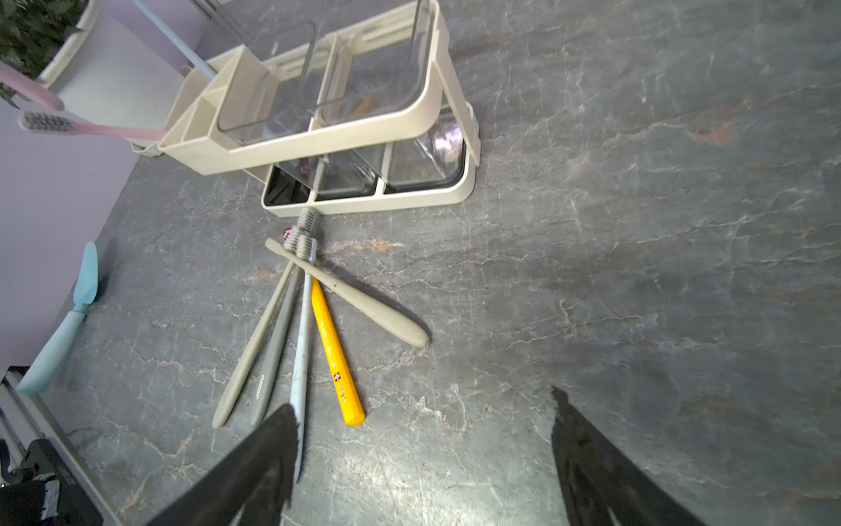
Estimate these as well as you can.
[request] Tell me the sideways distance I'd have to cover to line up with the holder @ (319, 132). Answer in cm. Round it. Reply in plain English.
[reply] Relative to the jaws, the side-to-side position of the holder @ (319, 132) is 6 centimeters to the left.
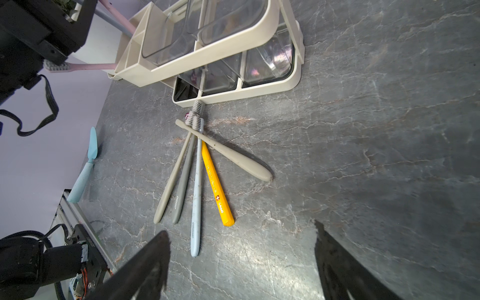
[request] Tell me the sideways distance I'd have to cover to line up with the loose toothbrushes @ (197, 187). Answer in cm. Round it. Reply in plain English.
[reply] Relative to the jaws, the side-to-side position of the loose toothbrushes @ (197, 187) is 6 centimeters to the left.
